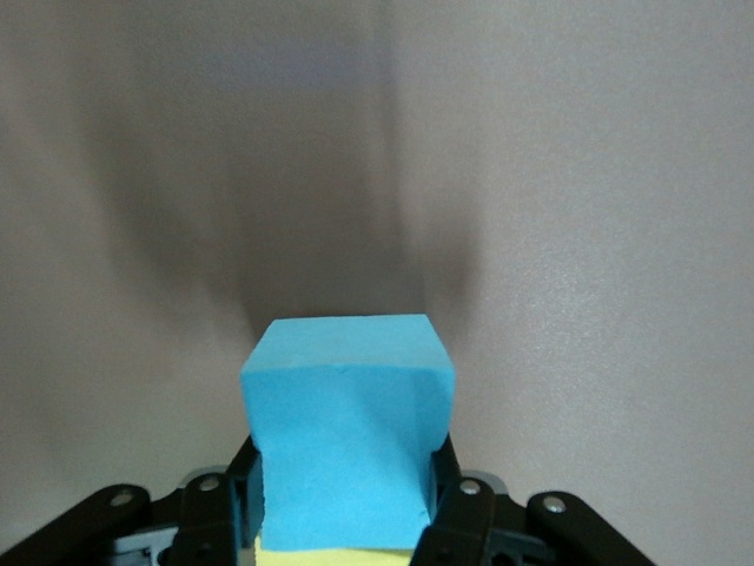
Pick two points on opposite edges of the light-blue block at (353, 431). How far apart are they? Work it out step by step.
True size ≈ 5.6 cm
Endpoints: (252, 433), (447, 431)
Size in the image = √((447 − 252)² + (433 − 431)²) = 195 px
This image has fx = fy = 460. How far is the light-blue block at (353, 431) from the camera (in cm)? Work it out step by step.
Depth = focal length × true size ÷ size in the image = 460 × 5.6 ÷ 195 = 13.2 cm
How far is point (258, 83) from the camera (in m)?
0.16
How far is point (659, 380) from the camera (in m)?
0.18
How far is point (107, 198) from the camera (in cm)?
18.3
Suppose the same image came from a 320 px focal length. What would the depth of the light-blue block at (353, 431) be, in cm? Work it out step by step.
Depth = focal length × true size ÷ size in the image = 320 × 5.6 ÷ 195 = 9.2 cm
